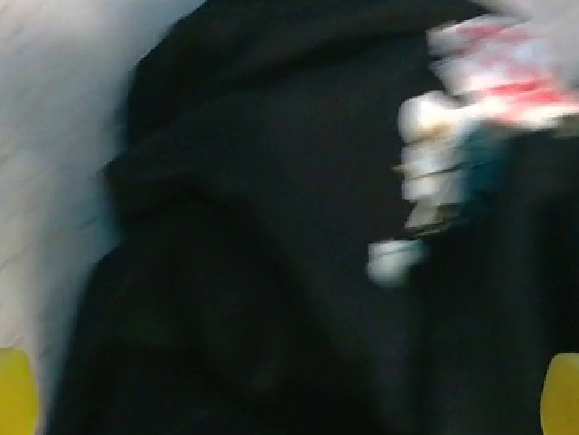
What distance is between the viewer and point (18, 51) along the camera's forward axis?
0.192 m

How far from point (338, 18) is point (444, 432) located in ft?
0.417

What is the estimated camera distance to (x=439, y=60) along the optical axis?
21.8 centimetres

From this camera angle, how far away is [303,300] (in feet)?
0.520

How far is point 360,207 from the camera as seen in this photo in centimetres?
17.7

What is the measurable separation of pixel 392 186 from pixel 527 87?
74 mm

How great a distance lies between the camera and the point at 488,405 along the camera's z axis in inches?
6.65

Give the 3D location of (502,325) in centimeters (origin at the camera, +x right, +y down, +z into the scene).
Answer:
(6.0, 3.0, 17.7)

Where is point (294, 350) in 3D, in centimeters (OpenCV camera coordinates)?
(0.1, 3.4, 16.4)

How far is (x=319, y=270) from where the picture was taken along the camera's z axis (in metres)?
0.156

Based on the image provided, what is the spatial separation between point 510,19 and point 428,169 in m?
0.082

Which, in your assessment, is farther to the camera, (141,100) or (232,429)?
(141,100)

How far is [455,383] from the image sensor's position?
16.9 centimetres

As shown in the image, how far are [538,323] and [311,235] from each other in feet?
0.244

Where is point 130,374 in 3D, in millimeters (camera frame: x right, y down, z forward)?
(-42, 41, 167)

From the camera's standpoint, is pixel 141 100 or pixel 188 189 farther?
pixel 141 100

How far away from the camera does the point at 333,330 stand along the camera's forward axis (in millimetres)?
160

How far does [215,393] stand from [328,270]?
4.5 centimetres

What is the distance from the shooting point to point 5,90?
187mm

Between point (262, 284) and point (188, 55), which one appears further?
point (188, 55)

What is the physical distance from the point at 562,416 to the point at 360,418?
78mm
